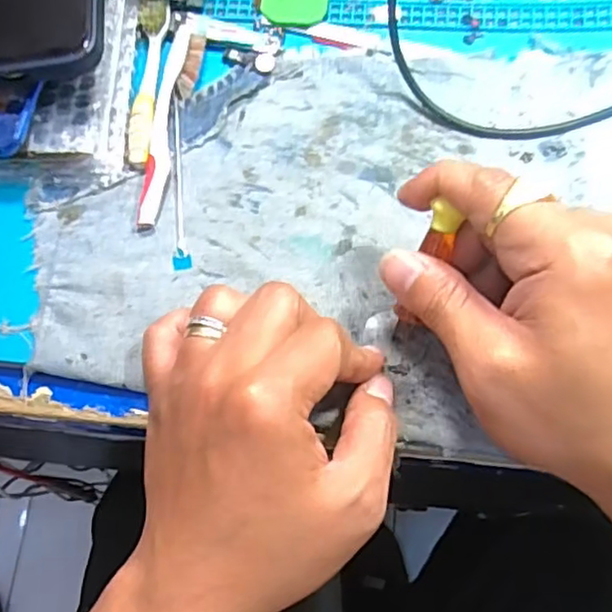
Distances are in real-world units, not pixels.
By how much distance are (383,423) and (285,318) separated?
0.185 ft

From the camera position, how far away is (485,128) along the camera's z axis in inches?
12.90

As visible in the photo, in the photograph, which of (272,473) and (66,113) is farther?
(66,113)

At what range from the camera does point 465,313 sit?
0.244 meters

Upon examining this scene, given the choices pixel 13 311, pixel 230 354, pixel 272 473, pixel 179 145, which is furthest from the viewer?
pixel 179 145

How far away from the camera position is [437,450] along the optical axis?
0.271 metres

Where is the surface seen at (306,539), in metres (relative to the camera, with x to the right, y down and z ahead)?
(0.000, 0.084, 0.224)

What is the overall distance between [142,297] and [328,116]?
13.1 cm

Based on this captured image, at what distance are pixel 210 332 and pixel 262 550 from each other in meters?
0.089

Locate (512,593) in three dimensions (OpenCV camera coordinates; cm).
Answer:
(15.3, 21.3, 46.8)

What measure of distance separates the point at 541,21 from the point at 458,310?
186mm

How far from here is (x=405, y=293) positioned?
0.849 feet

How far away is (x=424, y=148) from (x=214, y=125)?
0.105m

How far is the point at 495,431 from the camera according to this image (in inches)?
9.24

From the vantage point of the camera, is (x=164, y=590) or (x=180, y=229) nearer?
(x=164, y=590)

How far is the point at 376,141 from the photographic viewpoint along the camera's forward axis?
325 mm

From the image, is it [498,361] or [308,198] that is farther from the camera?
[308,198]

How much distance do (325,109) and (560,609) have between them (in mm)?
374

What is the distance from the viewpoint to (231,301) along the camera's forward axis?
26.4 cm

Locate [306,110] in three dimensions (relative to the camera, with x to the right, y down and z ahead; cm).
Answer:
(-0.1, -9.8, 33.2)

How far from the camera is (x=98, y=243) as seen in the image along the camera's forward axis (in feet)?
0.995

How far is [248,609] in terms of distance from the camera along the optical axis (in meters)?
0.223

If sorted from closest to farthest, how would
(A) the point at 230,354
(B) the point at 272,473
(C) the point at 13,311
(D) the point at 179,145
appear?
(B) the point at 272,473
(A) the point at 230,354
(C) the point at 13,311
(D) the point at 179,145
